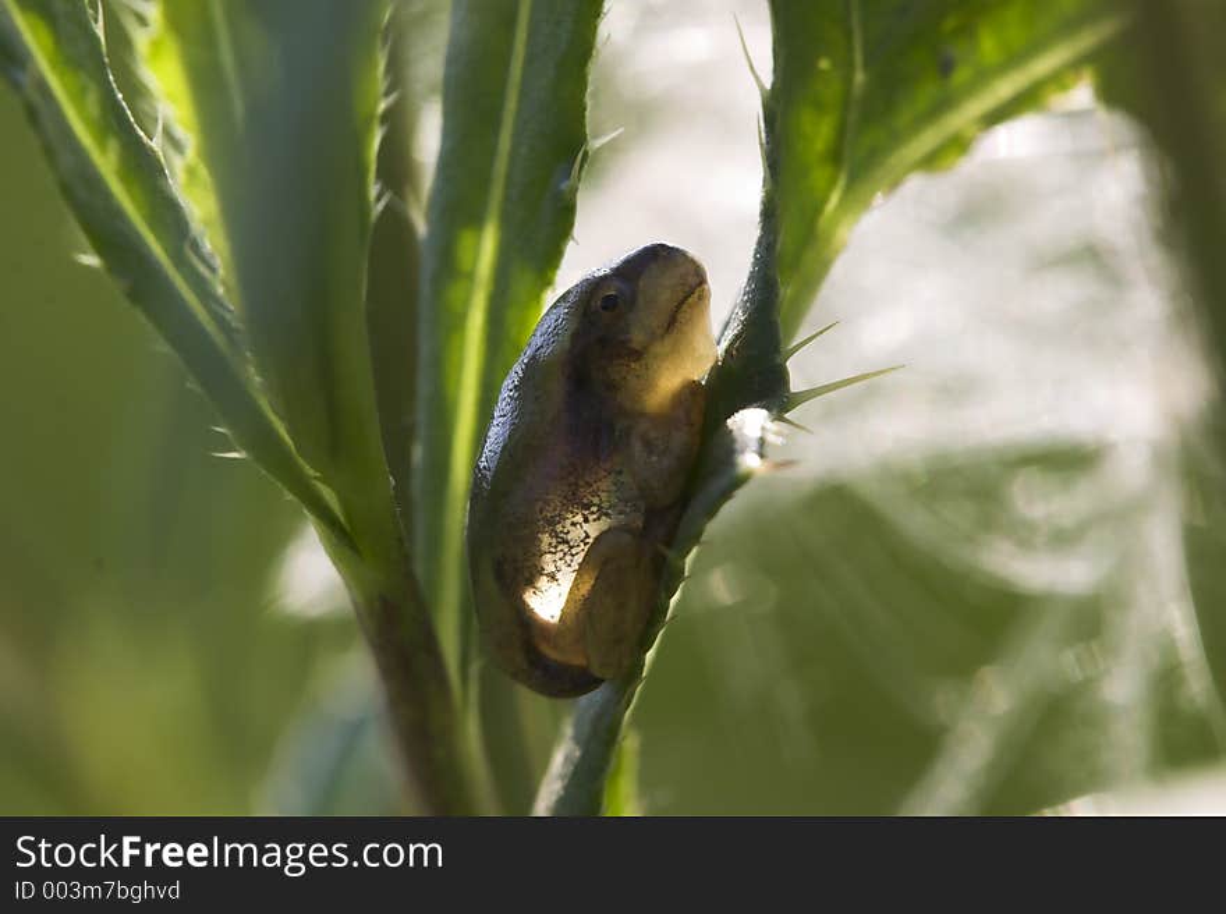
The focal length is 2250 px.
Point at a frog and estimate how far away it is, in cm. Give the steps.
Position in the image: (588, 473)
Edges: (534, 690), (651, 247)
Apparent span = √((651 - 534)² + (690 - 247)²) = 458 px
Actual span ≈ 2.2 cm
Depth = focal length · actual span / apparent span = 2250 · 2.2 / 458 = 10.8 cm
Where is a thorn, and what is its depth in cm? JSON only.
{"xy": [832, 388], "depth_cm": 9.0}
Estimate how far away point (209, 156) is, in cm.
9.1
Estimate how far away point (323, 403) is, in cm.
9.1
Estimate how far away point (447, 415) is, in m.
0.098
